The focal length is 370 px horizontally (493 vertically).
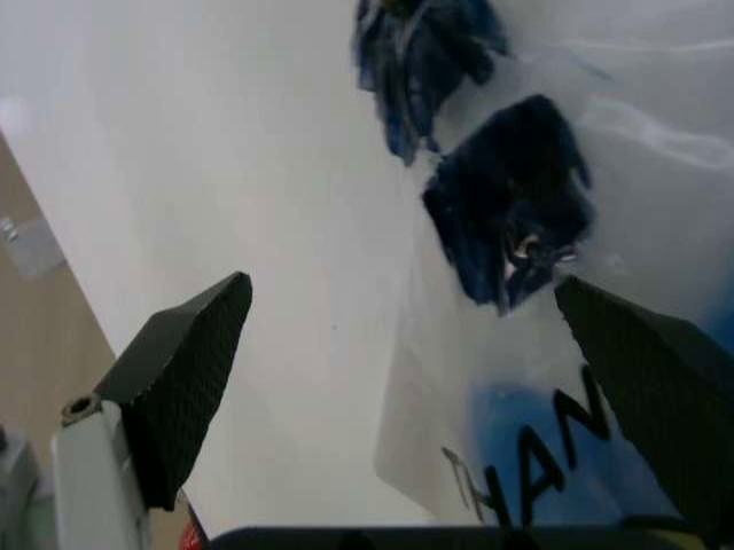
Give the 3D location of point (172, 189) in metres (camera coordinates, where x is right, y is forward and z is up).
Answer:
(-0.158, 0.308, 0.055)

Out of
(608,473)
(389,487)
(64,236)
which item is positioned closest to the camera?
(608,473)

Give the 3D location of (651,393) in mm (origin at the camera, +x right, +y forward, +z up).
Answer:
(64, 82, -19)

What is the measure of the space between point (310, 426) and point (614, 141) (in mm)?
242

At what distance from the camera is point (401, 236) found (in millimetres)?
168

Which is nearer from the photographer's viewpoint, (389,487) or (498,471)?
(498,471)

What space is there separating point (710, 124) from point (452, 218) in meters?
0.067

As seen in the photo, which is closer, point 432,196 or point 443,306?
point 432,196

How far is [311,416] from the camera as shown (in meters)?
0.280

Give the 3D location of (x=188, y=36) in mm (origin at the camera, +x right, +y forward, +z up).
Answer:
(-107, 227, 111)

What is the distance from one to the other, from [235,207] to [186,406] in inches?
7.35

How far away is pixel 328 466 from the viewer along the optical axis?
0.288m

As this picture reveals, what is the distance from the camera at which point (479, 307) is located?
0.148 m

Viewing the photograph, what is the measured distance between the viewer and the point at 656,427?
81 millimetres

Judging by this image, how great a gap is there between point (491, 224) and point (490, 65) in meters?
0.036

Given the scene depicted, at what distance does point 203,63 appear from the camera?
22.5 centimetres

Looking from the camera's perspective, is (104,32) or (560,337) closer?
(560,337)

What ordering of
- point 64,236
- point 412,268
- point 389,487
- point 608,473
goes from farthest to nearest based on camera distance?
point 64,236 > point 389,487 > point 412,268 > point 608,473

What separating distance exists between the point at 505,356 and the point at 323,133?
0.366 ft

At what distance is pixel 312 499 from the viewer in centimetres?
32.6

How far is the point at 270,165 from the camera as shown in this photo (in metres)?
0.215

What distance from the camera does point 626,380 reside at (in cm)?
8.9

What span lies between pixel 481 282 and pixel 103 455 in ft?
0.358
